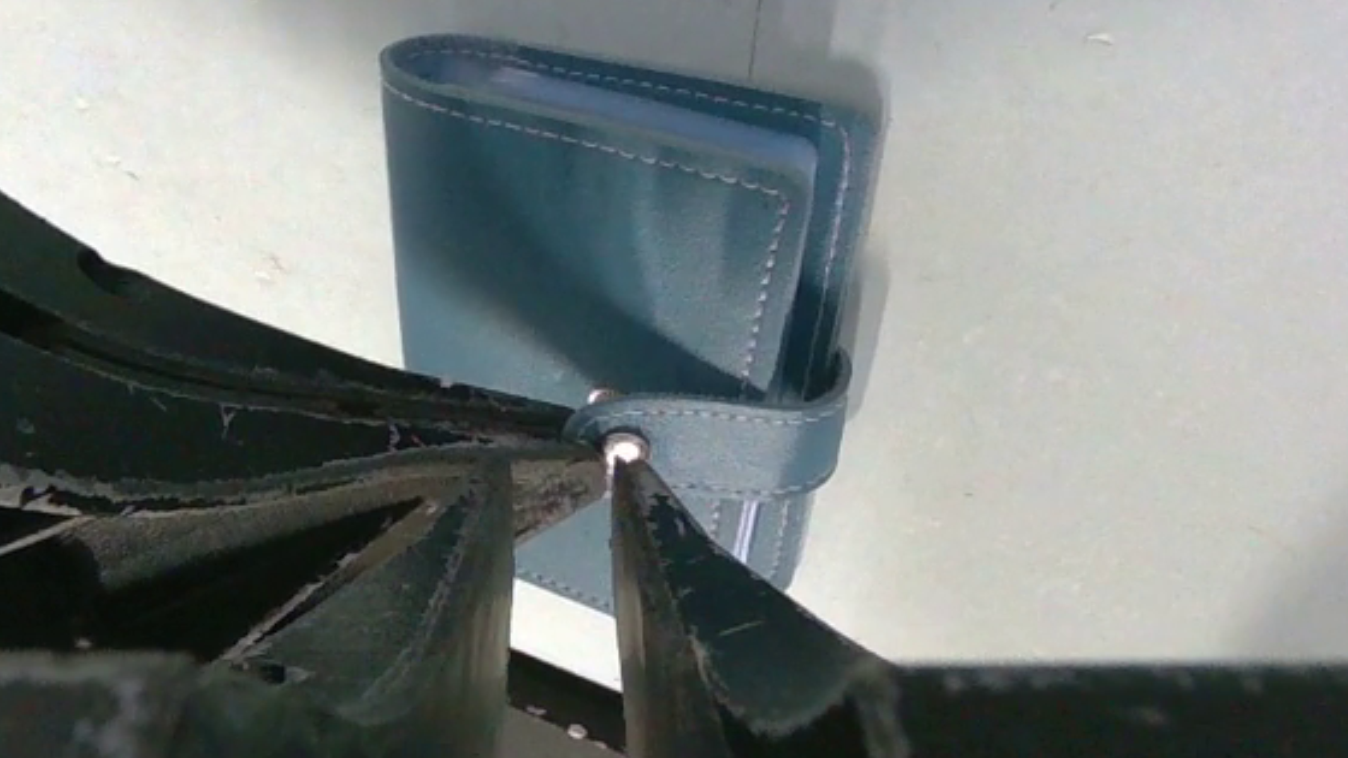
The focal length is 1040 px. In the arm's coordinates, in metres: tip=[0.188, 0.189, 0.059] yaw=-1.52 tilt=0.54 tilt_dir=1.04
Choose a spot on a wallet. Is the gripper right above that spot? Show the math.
Wallet: at (629, 203)
Where the gripper would land: (618, 402)
Offset right in the picture ≈ -0.004 m
Offset up in the picture ≈ 0.029 m
Picture right, in the arm's axes = (cos(yaw), sin(yaw)) = (cos(-1.52), sin(-1.52)) = (0.051, -0.999)
Picture up, in the arm's axes = (-sin(yaw), cos(yaw)) = (0.999, 0.051)
Move = offset right × picture right + offset up × picture up = -0.004 × (0.051, -0.999) + 0.029 × (0.999, 0.051) = (0.029, 0.005) m
New position = tip + move = (0.188, 0.189) + (0.029, 0.005) = (0.217, 0.194) m
Length of the move = √(0.029² + 0.005²) = 0.029 m
Lined up (within 0.02 m)? 0.029 ≥ 0.02, so no
